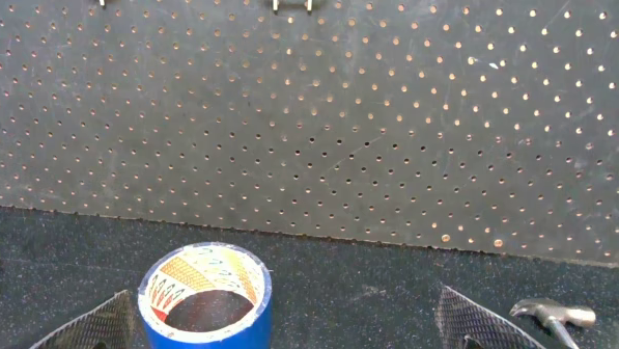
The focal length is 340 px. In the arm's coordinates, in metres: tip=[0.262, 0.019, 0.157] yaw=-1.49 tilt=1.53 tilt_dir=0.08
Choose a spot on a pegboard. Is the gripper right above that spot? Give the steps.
Pegboard: pixel (377, 121)
Where the gripper would land: below the picture
Gap right in the picture ≈ 0.078 m
Gap up in the picture ≈ 0.224 m
Picture right, in the arm's axes = (cos(yaw), sin(yaw)) = (cos(-1.49), sin(-1.49)) = (0.081, -0.997)
Picture up, in the arm's axes = (-sin(yaw), cos(yaw)) = (0.997, 0.081)
Move = gap right * picture right + gap up * picture up = 0.078 * (0.081, -0.997) + 0.224 * (0.997, 0.081) = (0.230, -0.060) m
New position = tip + move = (0.262, 0.019) + (0.230, -0.060) = (0.492, -0.041) m
Length of the move = sqrt(0.230^2 + (-0.060)^2) = 0.238 m
Lined up (within 0.02 m)? 0.238 >= 0.02, so no
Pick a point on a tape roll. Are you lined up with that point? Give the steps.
Tape roll: pixel (205, 268)
Where the gripper would land: below the picture
Gap right in the picture ≈ -0.064 m
Gap up in the picture ≈ 0.136 m
Picture right, in the arm's axes = (cos(yaw), sin(yaw)) = (cos(-1.49), sin(-1.49)) = (0.081, -0.997)
Picture up, in the arm's axes = (-sin(yaw), cos(yaw)) = (0.997, 0.081)
Move = gap right * picture right + gap up * picture up = -0.064 * (0.081, -0.997) + 0.136 * (0.997, 0.081) = (0.130, 0.075) m
New position = tip + move = (0.262, 0.019) + (0.130, 0.075) = (0.392, 0.094) m
Length of the move = sqrt(0.130^2 + 0.075^2) = 0.150 m
Lined up (within 0.02 m)? 0.150 >= 0.02, so no
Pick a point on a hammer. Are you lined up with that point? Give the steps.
Hammer: pixel (553, 315)
Where the gripper would land: below the picture
Gap right in the picture ≈ 0.211 m
Gap up in the picture ≈ 0.110 m
Picture right, in the arm's axes = (cos(yaw), sin(yaw)) = (cos(-1.49), sin(-1.49)) = (0.081, -0.997)
Picture up, in the arm's axes = (-sin(yaw), cos(yaw)) = (0.997, 0.081)
Move = gap right * picture right + gap up * picture up = 0.211 * (0.081, -0.997) + 0.110 * (0.997, 0.081) = (0.127, -0.201) m
New position = tip + move = (0.262, 0.019) + (0.127, -0.201) = (0.389, -0.182) m
Length of the move = sqrt(0.127^2 + (-0.201)^2) = 0.238 m
Lined up (within 0.02 m)? 0.238 >= 0.02, so no
